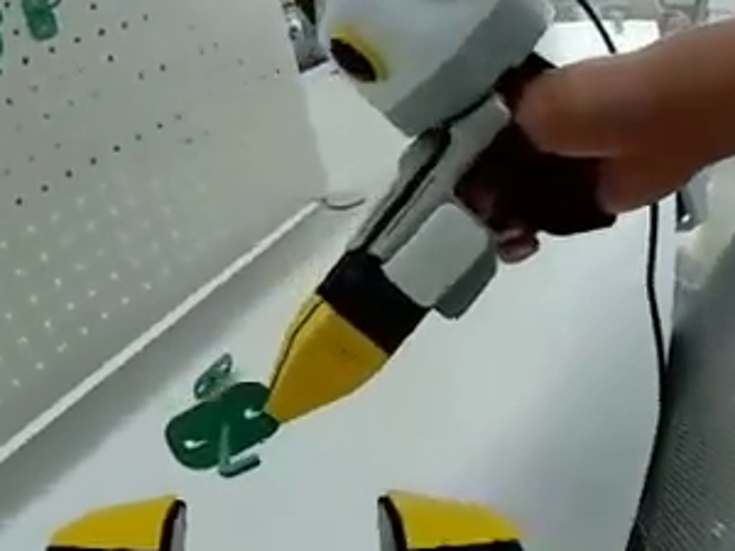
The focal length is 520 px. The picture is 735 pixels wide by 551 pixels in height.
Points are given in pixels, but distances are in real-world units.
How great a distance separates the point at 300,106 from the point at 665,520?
560 mm

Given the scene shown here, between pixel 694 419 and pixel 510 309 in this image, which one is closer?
pixel 694 419

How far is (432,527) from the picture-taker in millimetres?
91

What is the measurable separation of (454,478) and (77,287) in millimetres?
332

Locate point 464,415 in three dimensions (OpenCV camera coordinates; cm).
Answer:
(6.4, 8.8, 32.0)

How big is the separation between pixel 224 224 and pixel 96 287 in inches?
6.29

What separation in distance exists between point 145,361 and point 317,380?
32.9 centimetres

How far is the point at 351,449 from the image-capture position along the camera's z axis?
31.3cm

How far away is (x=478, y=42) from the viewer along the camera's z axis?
0.508 feet

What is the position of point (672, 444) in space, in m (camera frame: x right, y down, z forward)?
(0.184, 0.098, 0.256)

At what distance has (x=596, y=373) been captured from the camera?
1.057ft

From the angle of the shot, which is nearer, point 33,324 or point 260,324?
point 33,324

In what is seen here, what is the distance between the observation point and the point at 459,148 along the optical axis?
0.520ft

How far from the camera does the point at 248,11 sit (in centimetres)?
50.9

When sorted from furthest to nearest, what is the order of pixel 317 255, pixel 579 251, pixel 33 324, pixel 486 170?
1. pixel 317 255
2. pixel 579 251
3. pixel 33 324
4. pixel 486 170

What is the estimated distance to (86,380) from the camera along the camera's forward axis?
1.331ft

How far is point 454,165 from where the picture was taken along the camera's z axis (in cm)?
15.7

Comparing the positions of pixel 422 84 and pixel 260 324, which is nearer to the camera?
pixel 422 84

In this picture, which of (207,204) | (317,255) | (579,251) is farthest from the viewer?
(317,255)

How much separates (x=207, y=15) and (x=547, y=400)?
0.464 m

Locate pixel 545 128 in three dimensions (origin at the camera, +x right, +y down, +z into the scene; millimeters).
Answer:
(62, -49, 166)

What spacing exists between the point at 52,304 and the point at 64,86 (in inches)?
7.23

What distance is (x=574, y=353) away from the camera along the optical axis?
343 mm
